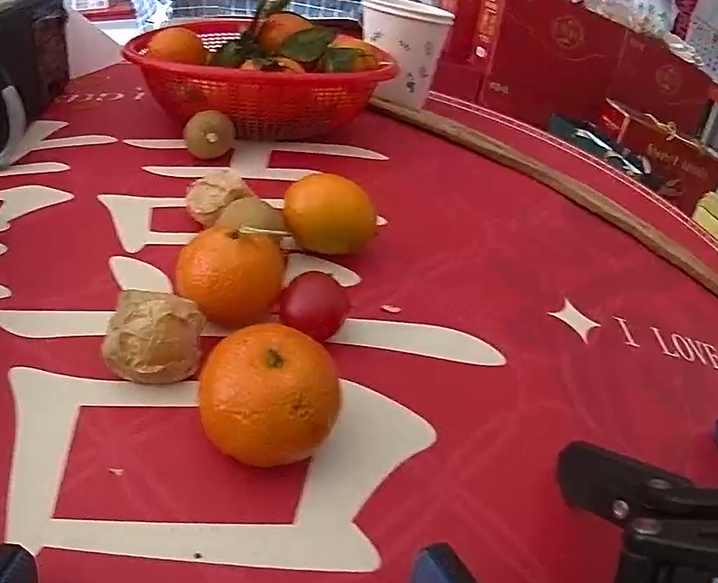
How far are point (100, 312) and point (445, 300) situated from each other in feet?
0.430

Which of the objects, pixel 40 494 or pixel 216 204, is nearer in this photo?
pixel 40 494

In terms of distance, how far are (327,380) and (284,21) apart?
23.8 cm

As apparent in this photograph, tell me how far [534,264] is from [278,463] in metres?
0.178

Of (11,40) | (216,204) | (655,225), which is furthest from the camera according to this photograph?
(655,225)

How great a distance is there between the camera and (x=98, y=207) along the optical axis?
8.63 inches

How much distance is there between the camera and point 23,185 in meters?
0.229

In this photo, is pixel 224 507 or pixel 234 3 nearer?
pixel 224 507

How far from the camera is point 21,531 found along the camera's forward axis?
101 mm

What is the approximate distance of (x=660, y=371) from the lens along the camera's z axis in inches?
8.54

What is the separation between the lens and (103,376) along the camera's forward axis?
0.146m

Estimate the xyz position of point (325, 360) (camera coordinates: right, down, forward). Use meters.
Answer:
(-0.008, 0.017, 0.133)

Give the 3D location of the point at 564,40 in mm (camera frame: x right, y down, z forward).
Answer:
(595, -700, 1260)

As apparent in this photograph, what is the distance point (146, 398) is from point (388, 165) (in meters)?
0.209

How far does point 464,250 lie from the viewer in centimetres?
24.6

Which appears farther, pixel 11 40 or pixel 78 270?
pixel 11 40

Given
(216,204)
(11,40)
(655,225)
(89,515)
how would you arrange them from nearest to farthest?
(89,515), (216,204), (11,40), (655,225)

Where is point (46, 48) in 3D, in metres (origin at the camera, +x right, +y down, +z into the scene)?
(-0.197, -0.183, 0.294)

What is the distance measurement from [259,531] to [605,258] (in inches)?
9.87

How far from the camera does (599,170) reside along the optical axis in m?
0.420

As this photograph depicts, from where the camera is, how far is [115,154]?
26.6 centimetres

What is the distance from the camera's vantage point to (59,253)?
189mm

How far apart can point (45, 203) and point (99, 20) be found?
1485mm
